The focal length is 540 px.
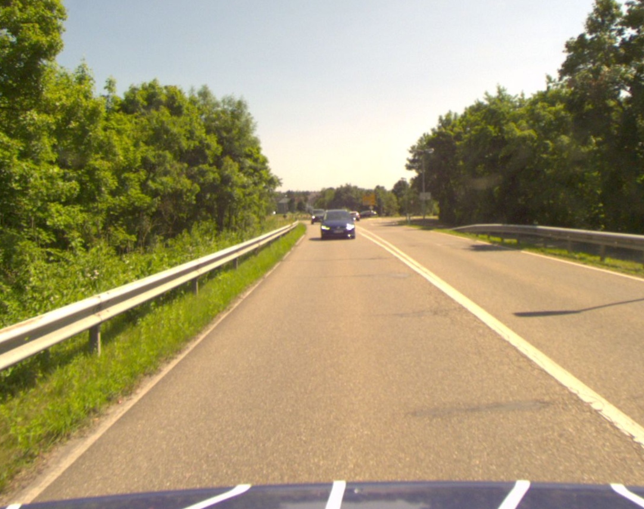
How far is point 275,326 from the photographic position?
8004mm

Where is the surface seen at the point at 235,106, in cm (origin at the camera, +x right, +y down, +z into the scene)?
(-536, -917, 3333)

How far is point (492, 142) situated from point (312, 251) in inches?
840

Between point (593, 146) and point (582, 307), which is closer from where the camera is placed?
point (582, 307)

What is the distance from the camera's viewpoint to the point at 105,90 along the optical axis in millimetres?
18779

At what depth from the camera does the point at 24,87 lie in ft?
31.7

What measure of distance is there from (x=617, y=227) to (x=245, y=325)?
2045 cm

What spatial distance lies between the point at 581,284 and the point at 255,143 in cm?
2700

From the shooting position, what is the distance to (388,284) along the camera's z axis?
38.3 ft

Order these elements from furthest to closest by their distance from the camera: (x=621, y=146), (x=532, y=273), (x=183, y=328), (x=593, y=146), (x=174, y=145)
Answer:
(x=174, y=145), (x=593, y=146), (x=621, y=146), (x=532, y=273), (x=183, y=328)

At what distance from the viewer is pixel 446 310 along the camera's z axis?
339 inches

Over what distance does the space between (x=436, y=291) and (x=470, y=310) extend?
6.52 ft

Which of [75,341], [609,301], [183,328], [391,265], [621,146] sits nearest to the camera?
[75,341]

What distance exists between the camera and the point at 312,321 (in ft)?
26.7

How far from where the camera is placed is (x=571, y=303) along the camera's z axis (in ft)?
28.4

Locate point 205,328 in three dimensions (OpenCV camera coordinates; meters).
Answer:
(-1.58, 1.00, 7.62)

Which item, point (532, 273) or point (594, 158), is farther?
point (594, 158)

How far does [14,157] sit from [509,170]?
2819cm

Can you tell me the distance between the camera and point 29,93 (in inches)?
388

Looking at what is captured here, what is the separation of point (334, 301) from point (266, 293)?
6.06 feet

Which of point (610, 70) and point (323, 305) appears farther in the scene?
point (610, 70)

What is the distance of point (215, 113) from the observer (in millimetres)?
33124

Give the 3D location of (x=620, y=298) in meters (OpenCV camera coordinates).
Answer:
(4.99, 0.72, 8.95)
